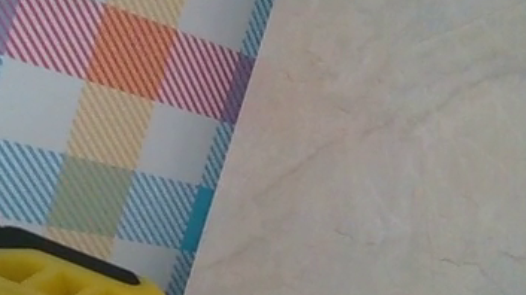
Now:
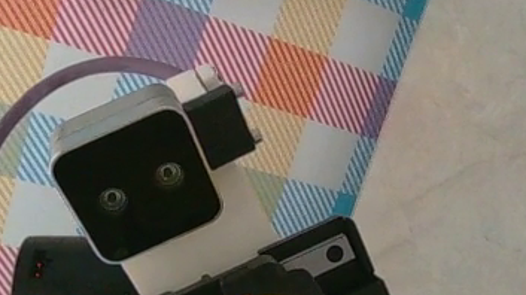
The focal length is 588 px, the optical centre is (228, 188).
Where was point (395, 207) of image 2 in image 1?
[249, 200]
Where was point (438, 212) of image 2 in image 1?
[290, 202]
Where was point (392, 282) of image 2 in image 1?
[244, 288]
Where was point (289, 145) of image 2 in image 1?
[135, 131]
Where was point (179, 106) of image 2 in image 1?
moved
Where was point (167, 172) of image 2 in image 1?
moved
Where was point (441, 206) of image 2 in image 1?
[293, 195]
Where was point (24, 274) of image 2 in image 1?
moved
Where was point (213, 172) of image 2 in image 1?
moved
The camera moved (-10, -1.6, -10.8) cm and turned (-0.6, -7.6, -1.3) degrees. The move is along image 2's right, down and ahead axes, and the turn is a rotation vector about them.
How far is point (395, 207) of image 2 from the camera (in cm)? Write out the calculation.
Same point in image 1: (249, 200)
Lens distortion: small
With the camera's turn undone = (249, 200) rotated by (0.6, 7.6, 1.3) degrees = (328, 195)
Disparity in x = 328 - 395 = -67 px
Pixels from centre = 328 - 228 = 100 px
Depth = (focal length * move right - pixels from centre * move ahead) / disparity = (588 * (-10) - 100 * (-10.8)) / (-67) = (-5880 - (-1080)) / (-67) = -4800 / (-67) = 71.6 cm
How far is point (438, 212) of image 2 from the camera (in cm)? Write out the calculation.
Same point in image 1: (290, 202)
Lens distortion: small
With the camera's turn undone = (290, 202) rotated by (0.6, 7.6, 1.3) degrees = (370, 198)
Disparity in x = 370 - 438 = -68 px
Pixels from centre = 370 - 228 = 142 px
Depth = (focal length * move right - pixels from centre * move ahead) / disparity = (588 * (-10) - 142 * (-10.8)) / (-68) = (-5880 - (-1533.6)) / (-68) = -4346.4 / (-68) = 63.9 cm
